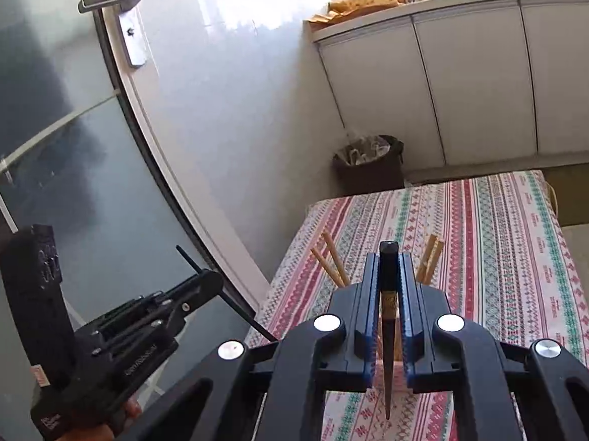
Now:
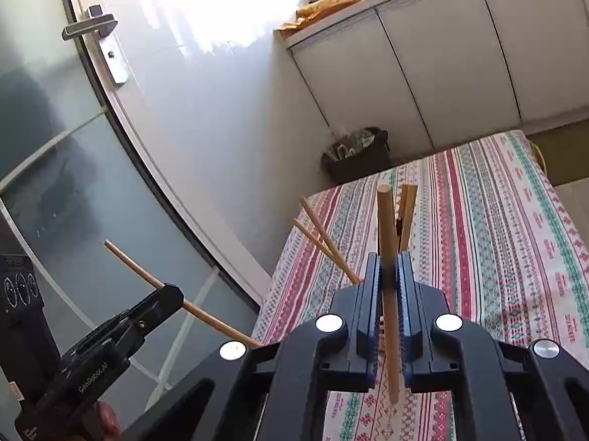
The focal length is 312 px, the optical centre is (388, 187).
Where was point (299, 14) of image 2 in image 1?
[331, 7]
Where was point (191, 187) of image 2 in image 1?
[200, 184]
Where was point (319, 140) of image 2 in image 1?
[333, 141]
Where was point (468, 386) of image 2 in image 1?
on the gripper
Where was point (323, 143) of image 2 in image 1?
[336, 144]
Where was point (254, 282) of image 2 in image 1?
[252, 286]
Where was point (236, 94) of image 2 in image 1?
[256, 84]
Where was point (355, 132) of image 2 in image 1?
[370, 138]
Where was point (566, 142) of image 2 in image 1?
[577, 182]
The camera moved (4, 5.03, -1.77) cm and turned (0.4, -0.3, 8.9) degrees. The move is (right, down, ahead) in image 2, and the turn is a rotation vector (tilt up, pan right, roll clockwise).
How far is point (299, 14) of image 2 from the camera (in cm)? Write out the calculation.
Match in image 1: (331, 7)
Lens distortion: too large to triangulate
Depth by eye ≈ 127.7 cm
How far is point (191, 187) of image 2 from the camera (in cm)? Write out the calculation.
Match in image 1: (200, 184)
Lens distortion: too large to triangulate
Depth by eye ≈ 49.8 cm
